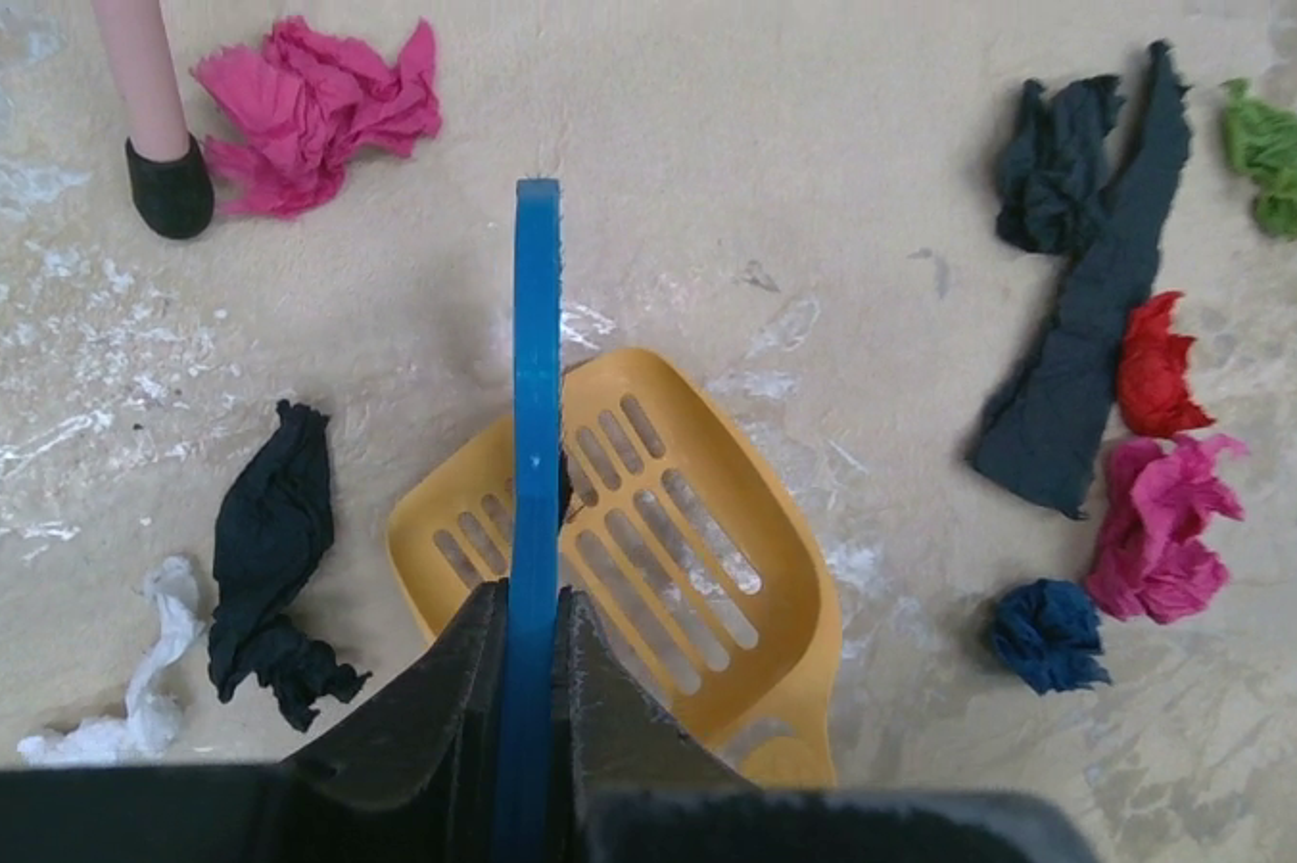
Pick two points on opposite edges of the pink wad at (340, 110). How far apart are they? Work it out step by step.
Real size ≈ 5.6 cm
Endpoints: (234, 125), (434, 97)
Size in the image = √((434 − 234)² + (125 − 97)²) = 202 px
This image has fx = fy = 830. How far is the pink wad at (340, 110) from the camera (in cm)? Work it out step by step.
Depth = focal length × real size ÷ size in the image = 830 × 5.6 ÷ 202 = 23.0 cm
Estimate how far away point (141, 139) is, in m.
0.20
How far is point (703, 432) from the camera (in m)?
0.24
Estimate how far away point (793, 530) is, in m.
0.23
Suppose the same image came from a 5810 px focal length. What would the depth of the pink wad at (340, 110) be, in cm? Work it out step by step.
Depth = focal length × real size ÷ size in the image = 5810 × 5.6 ÷ 202 = 161.1 cm
